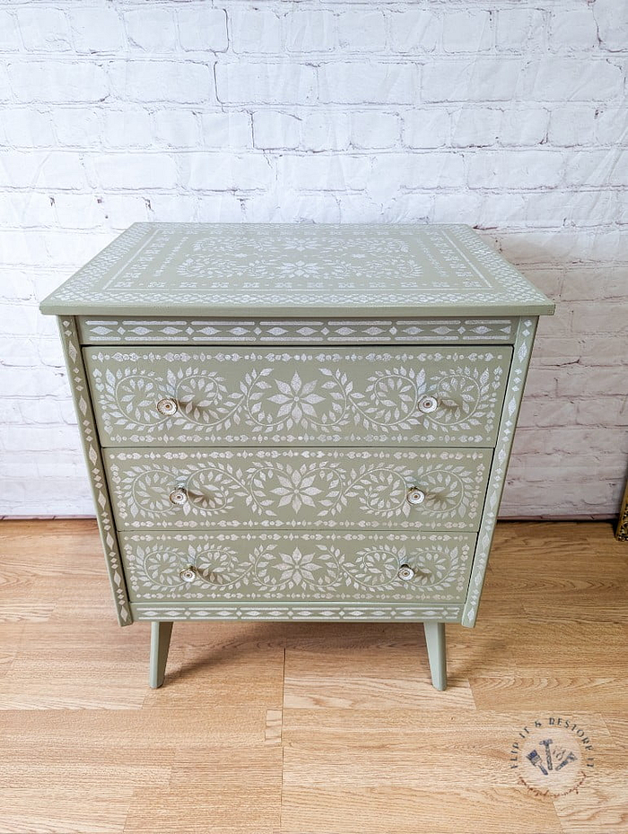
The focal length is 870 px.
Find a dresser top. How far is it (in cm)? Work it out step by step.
Pixel: (295, 273)
Edge pixels: (62, 284), (550, 302)
Size in pixels = √((550 − 62)² + (302 − 284)²) = 488 px
Actual size ≈ 76.9 cm
Distance from the camera = focal length × actual size / size in pixels = 870 × 76.9 / 488 = 137.1 cm
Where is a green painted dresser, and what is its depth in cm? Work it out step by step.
Pixel: (296, 421)
Edge pixels: (77, 413), (515, 421)
Size in pixels = √((515 − 77)² + (421 − 413)²) = 438 px
Actual size ≈ 69.3 cm
Distance from the camera = focal length × actual size / size in pixels = 870 × 69.3 / 438 = 137.7 cm
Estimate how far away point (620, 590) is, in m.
1.843
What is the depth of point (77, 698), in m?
1.598
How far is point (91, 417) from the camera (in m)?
1.335
